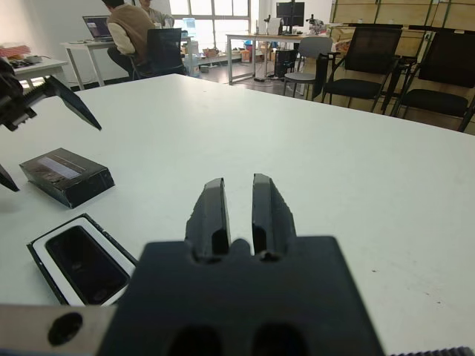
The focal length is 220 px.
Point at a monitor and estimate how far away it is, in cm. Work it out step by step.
Location: (289, 11)
Edge pixels: (276, 14), (303, 14)
Apparent size = 303 − 276 = 27 px
True size ≈ 39.5 cm
Distance from the camera = focal length × true size / apparent size = 220 × 39.5 / 27 = 321.9 cm
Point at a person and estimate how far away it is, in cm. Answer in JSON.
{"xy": [130, 26], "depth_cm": 184.7}
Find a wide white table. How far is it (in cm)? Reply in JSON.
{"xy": [387, 170], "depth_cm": 30.5}
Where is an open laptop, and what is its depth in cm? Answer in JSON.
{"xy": [95, 26], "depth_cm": 235.7}
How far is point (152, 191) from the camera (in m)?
0.266
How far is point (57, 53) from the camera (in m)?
2.765
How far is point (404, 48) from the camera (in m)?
1.898
